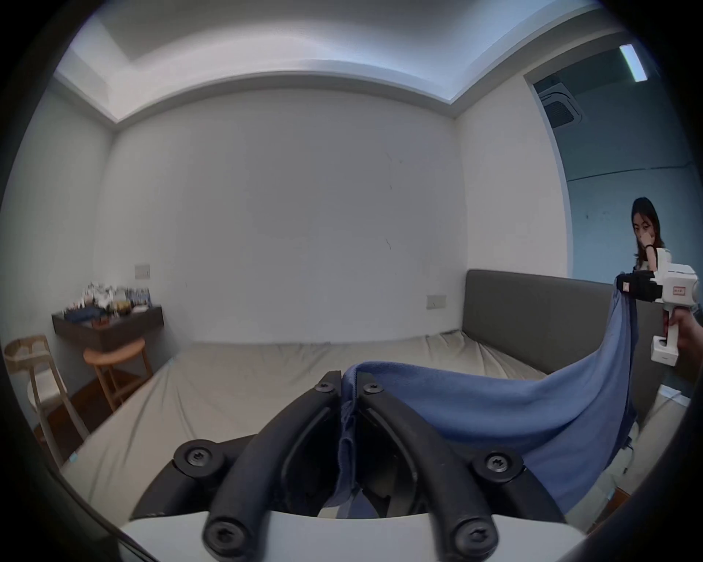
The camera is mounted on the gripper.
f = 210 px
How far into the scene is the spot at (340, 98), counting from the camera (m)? around 1.159 m
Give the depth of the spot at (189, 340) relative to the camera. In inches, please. around 44.2 in
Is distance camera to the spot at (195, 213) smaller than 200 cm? yep
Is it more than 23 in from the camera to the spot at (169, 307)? yep
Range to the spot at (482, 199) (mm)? around 1255 mm
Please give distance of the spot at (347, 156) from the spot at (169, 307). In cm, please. around 159.8 cm
